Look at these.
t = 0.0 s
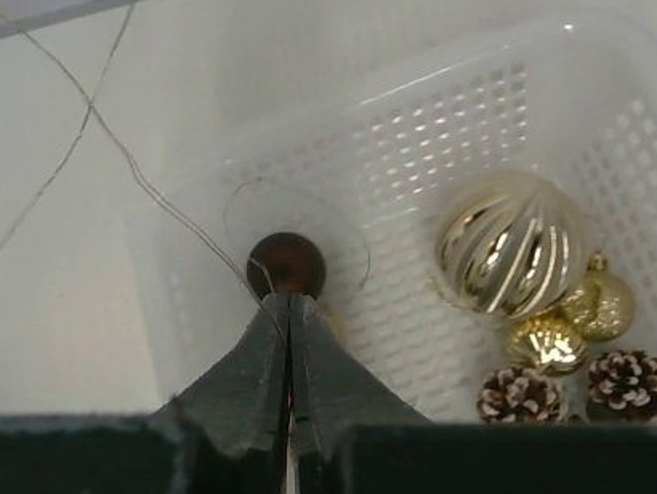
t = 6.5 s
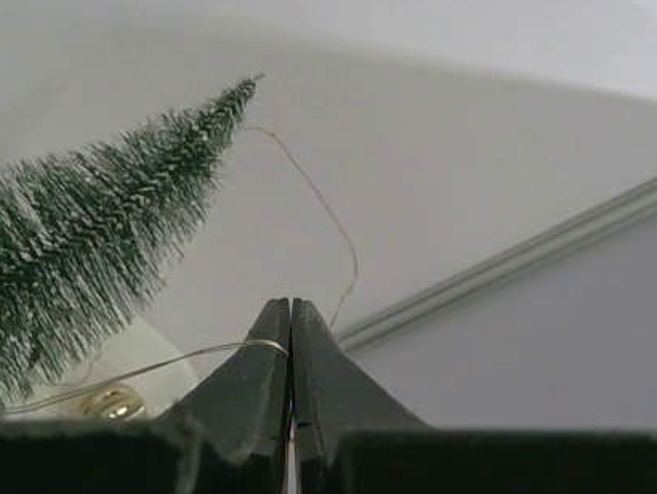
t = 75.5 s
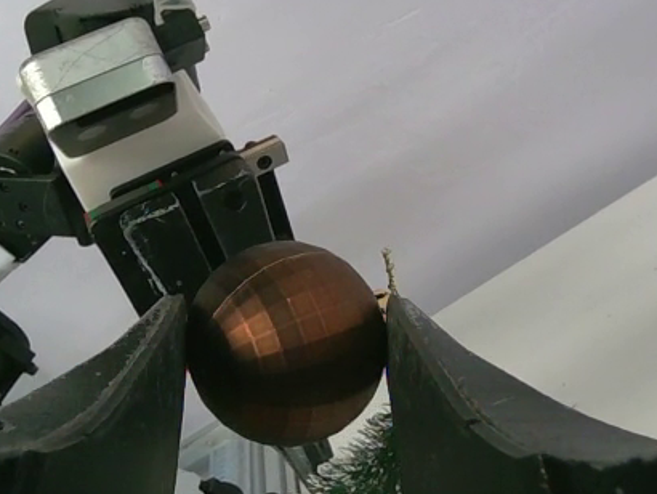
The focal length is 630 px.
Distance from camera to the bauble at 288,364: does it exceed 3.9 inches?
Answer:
yes
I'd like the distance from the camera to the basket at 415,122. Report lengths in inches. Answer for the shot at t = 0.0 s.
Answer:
12.9 inches
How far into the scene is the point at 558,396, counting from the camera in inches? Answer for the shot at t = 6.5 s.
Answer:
30.9 inches
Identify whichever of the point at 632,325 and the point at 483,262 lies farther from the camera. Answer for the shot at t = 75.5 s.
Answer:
the point at 483,262
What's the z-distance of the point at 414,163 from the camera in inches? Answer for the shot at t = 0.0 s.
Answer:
14.1 inches
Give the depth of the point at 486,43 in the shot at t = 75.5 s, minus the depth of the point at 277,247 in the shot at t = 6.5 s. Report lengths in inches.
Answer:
-5.8 inches
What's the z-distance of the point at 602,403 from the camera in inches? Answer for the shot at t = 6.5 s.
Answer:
29.7 inches
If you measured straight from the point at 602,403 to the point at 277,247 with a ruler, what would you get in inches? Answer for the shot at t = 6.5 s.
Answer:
17.7 inches
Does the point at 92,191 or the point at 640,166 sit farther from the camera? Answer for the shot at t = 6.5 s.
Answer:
the point at 640,166
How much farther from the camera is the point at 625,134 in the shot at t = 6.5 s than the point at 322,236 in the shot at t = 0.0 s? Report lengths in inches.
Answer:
18.0 inches
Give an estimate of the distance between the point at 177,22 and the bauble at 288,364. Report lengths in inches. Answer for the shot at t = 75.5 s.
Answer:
5.1 inches
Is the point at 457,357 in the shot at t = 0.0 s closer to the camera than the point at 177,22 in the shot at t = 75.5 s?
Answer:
no
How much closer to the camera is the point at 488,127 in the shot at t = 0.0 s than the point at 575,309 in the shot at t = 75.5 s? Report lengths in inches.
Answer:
14.2 inches
